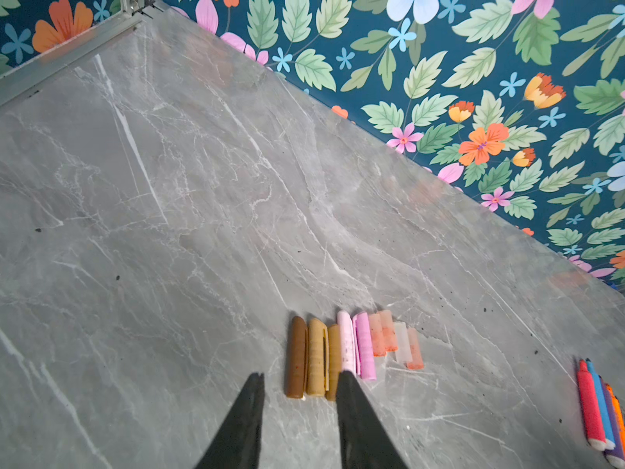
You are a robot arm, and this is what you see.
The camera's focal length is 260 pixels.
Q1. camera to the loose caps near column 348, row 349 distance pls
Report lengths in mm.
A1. Its depth is about 235 millimetres.

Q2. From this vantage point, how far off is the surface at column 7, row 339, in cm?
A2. 14.7 centimetres from the camera.

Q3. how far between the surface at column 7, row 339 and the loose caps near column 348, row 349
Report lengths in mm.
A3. Looks like 234 millimetres.

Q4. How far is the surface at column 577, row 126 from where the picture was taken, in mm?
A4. It's 453 millimetres away.

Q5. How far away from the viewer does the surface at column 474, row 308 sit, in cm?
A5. It's roughly 37.0 centimetres from the lens.

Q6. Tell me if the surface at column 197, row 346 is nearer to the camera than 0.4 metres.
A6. Yes.

